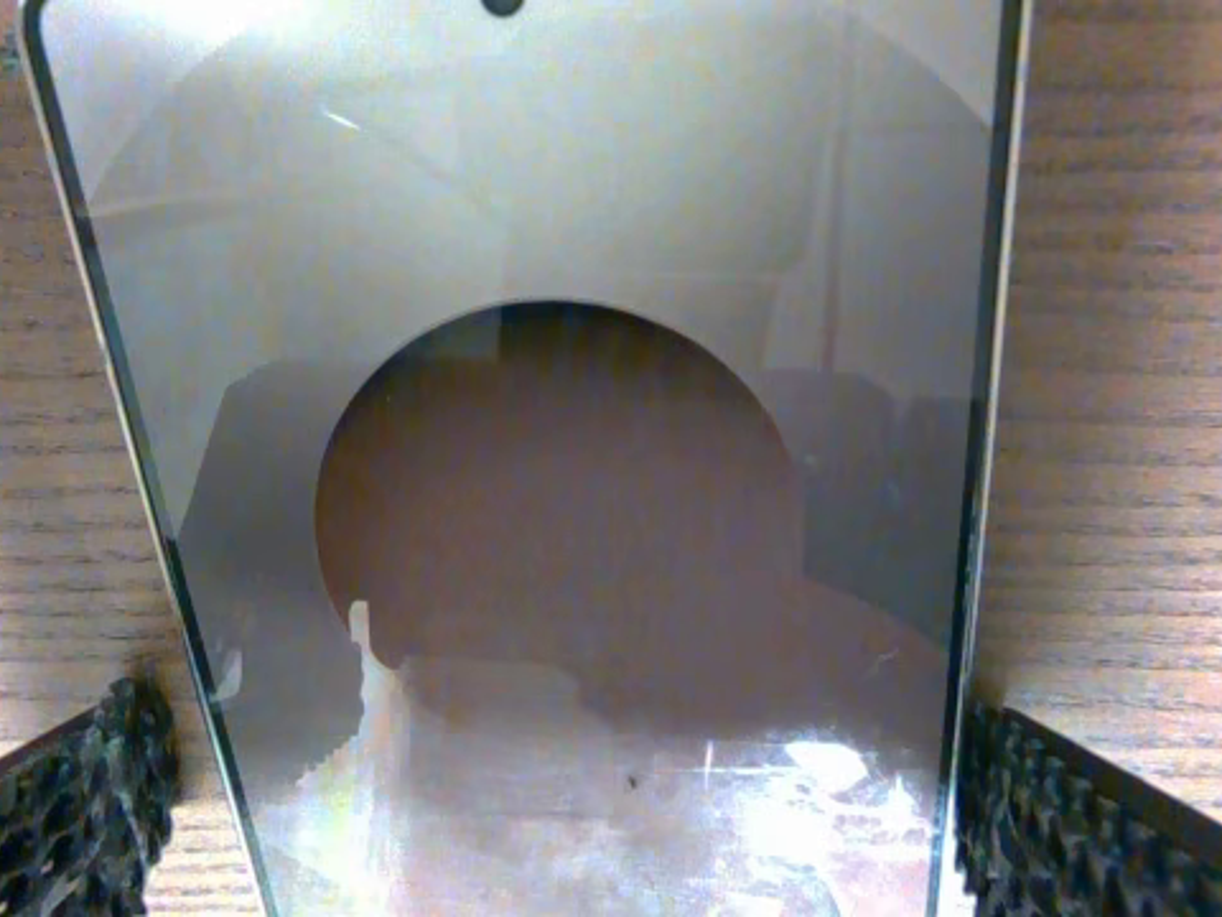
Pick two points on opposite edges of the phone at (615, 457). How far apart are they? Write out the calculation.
Physical size: about 8.1 cm
Edges: (133, 457), (986, 457)
Size in pixels = 986 - 133 = 853 px
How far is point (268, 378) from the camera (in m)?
0.074
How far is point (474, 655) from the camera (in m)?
0.083
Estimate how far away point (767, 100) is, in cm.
6.5
